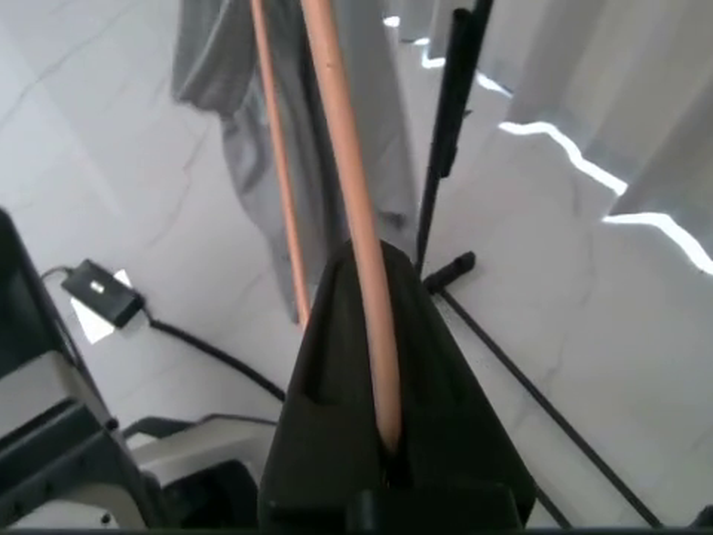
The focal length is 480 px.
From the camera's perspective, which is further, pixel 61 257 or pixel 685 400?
pixel 61 257

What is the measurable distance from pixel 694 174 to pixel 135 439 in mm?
1369

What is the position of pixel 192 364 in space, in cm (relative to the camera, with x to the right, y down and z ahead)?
(-40.4, 23.9, 114.9)

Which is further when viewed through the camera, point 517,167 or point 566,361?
point 517,167

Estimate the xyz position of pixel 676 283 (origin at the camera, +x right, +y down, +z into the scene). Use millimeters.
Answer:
(794, 39, 1239)

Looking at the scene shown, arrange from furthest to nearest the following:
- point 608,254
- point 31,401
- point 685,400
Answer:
point 608,254 → point 685,400 → point 31,401

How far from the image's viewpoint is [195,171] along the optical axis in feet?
4.789

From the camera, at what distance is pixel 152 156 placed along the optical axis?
1.490m

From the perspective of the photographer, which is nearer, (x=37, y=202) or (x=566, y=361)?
(x=566, y=361)

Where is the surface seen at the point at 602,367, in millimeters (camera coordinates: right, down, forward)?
(565, 231, 1139)

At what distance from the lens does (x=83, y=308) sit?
1.221 m

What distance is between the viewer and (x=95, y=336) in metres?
1.187

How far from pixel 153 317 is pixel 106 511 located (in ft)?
3.058

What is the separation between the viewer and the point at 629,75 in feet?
3.950

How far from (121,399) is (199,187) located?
25.54 inches

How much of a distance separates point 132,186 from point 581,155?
1.344 metres

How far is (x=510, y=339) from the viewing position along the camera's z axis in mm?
1179

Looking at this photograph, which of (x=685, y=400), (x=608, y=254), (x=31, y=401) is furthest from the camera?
(x=608, y=254)

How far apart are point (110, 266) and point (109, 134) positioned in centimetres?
52.8

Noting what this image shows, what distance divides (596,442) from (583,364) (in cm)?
17.2

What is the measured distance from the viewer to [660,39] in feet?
3.608

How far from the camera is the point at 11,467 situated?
360 millimetres

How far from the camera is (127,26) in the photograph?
183.6 cm
